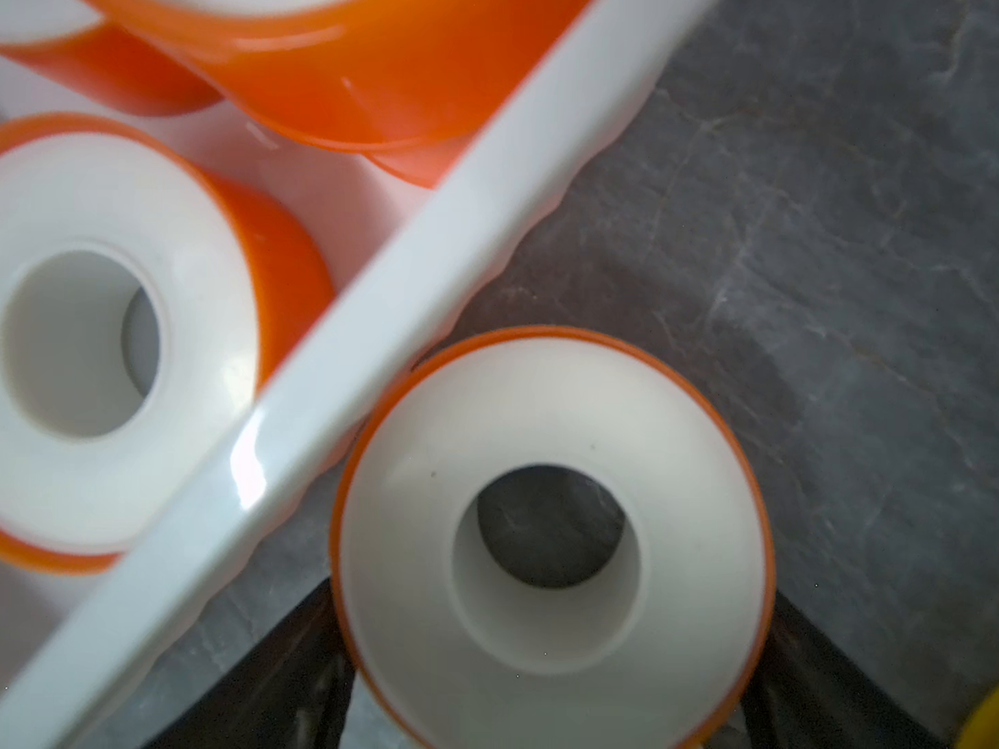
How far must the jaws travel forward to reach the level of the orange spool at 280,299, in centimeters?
1.1 cm.
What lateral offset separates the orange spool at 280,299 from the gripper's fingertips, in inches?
Left 1.8 in.
